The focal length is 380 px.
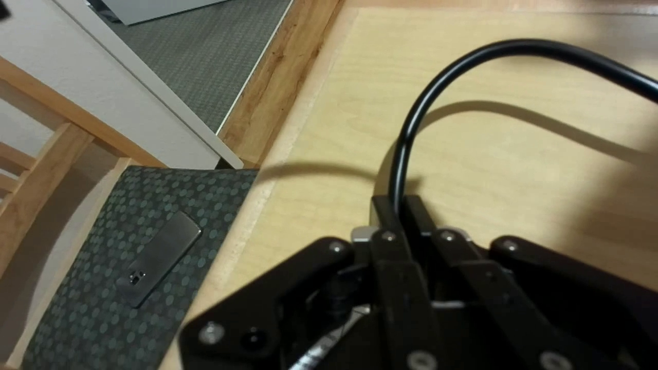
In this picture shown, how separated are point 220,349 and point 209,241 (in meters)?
0.519

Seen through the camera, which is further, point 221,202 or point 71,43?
point 71,43

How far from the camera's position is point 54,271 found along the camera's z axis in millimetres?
700

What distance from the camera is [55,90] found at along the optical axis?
697 millimetres

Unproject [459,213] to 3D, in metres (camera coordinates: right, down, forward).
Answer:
(0.065, 0.014, 0.190)

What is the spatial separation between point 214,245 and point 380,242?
0.487 meters

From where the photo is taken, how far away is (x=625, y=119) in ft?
0.615

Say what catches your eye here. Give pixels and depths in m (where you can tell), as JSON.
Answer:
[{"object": "black cable", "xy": [524, 48]}, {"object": "table", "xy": [514, 190], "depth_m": 0.187}]

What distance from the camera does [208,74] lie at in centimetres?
148.9

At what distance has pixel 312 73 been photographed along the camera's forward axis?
0.264 meters

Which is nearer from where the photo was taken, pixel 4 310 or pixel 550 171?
pixel 550 171

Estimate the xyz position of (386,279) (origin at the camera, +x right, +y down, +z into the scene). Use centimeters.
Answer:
(1.4, 2.4, 9.7)

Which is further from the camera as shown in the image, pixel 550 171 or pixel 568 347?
pixel 550 171

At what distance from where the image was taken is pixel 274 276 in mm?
105

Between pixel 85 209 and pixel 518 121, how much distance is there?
0.804 metres

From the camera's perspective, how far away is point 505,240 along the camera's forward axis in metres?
0.125

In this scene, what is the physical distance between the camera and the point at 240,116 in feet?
4.433

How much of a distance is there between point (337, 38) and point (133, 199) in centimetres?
54.7
